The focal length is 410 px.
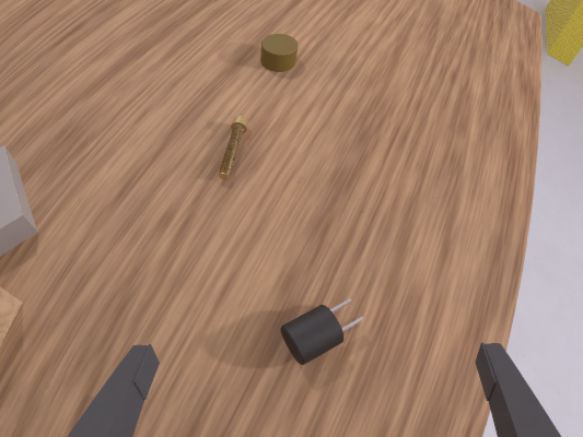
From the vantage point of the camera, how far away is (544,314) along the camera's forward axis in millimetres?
1195

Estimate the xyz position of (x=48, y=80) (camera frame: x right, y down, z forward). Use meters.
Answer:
(-0.228, -0.128, 0.321)

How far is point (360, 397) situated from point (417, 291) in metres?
0.08

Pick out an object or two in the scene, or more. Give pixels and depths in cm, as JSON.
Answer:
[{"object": "charger", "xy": [314, 332], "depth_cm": 21.1}, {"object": "cylinder", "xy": [279, 52], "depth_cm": 32.5}, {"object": "bolt", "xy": [233, 145], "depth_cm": 28.6}]

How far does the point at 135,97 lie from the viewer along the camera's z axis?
1.034 ft

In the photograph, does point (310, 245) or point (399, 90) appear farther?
point (399, 90)

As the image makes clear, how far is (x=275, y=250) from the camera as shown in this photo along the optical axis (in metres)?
0.26

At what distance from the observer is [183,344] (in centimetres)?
22.6

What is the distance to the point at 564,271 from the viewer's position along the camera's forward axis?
1285mm

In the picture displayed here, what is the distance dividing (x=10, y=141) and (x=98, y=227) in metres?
0.13

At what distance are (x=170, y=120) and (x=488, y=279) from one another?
266 millimetres

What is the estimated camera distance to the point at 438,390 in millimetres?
223

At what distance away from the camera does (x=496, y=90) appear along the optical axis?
0.37m

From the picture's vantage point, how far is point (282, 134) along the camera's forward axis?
30.7cm

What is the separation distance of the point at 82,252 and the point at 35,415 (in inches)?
4.31

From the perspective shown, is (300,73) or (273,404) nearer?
(273,404)

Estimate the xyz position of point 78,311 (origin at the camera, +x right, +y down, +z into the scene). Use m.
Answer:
(-0.134, 0.057, 0.228)
